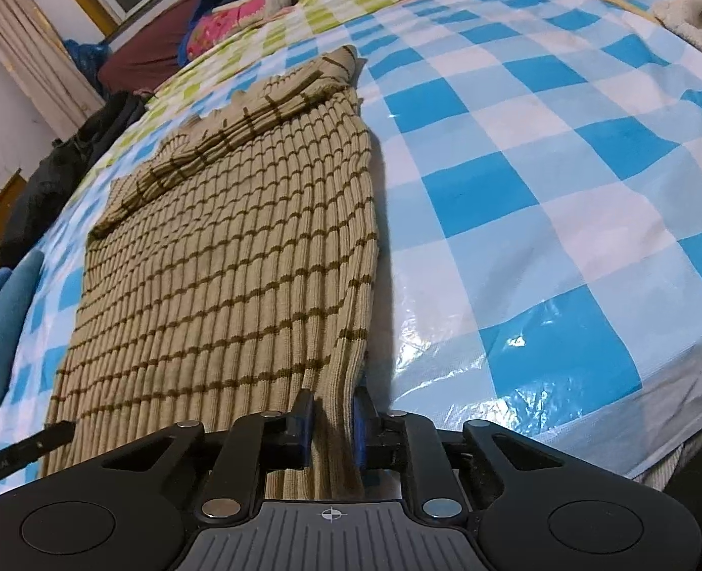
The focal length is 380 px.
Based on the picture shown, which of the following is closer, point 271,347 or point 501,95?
point 271,347

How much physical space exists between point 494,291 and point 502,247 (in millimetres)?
26

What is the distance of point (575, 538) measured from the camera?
0.042 metres

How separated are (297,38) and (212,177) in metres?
0.478

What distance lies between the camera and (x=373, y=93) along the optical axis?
0.307 meters

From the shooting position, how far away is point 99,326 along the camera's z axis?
289 mm

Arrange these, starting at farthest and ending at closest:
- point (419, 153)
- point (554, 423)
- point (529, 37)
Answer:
point (529, 37), point (419, 153), point (554, 423)

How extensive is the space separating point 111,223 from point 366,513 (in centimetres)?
45.4

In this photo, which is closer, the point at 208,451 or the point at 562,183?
the point at 208,451

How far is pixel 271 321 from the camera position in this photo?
0.648 feet

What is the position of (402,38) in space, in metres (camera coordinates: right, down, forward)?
(0.066, -0.302, 0.386)

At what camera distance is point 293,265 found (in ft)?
0.707

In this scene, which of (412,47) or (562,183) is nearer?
(562,183)

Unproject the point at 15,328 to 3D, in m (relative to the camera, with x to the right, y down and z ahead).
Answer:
(-0.532, 0.059, 0.419)

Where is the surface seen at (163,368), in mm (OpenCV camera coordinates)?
(-120, 52, 215)

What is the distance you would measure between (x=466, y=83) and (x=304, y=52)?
37.6cm

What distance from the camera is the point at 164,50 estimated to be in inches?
68.24

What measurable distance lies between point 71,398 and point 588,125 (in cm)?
45.3

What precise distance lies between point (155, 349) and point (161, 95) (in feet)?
3.666

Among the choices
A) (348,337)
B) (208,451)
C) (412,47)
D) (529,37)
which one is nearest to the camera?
(208,451)

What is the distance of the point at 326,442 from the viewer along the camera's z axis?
0.405 ft

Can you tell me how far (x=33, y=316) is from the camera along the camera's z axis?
16.22 inches

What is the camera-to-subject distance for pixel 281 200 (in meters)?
0.260
